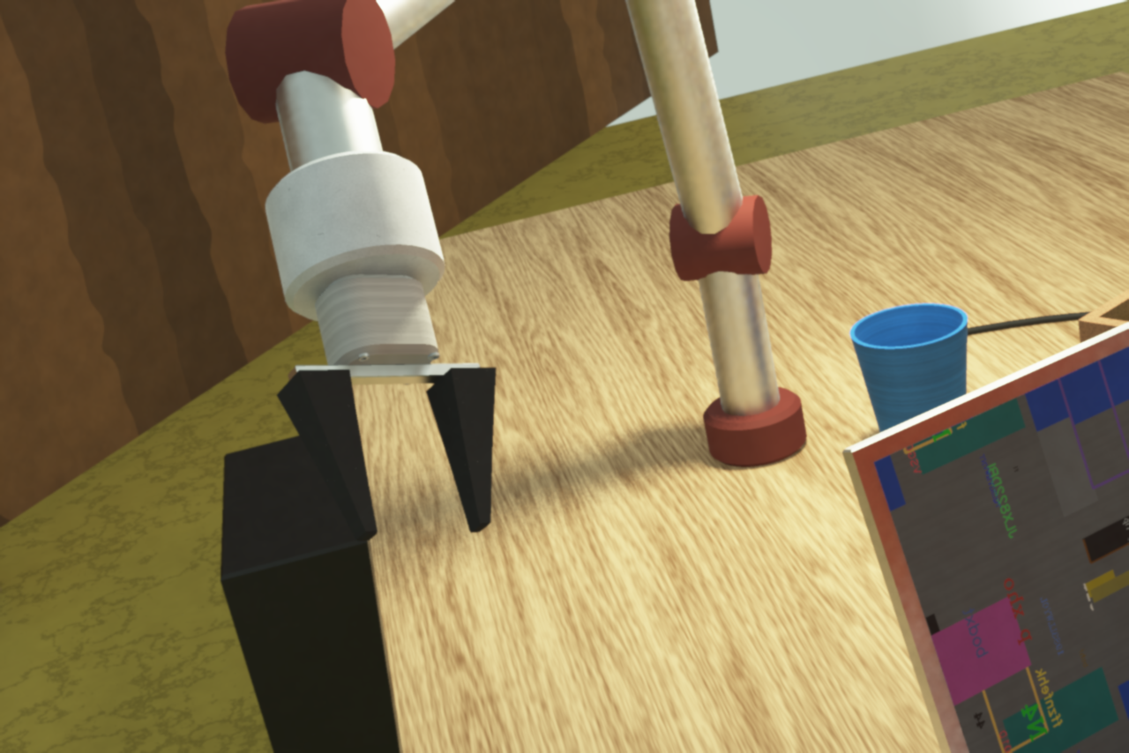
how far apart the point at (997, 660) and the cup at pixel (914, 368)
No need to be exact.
It's about 16 inches.
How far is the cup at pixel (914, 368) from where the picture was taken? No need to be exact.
Depth: 46 inches.
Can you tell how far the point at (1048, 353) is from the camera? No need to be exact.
Maybe 53 inches.
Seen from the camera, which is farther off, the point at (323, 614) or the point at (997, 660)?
The point at (323, 614) is the farther one.
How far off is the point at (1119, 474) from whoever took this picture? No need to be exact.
About 33 inches from the camera.
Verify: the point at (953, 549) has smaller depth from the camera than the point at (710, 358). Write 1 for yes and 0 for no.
1
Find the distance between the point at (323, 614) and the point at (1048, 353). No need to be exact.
About 38 inches, straight-line.
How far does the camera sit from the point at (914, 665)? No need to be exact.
31 inches from the camera.
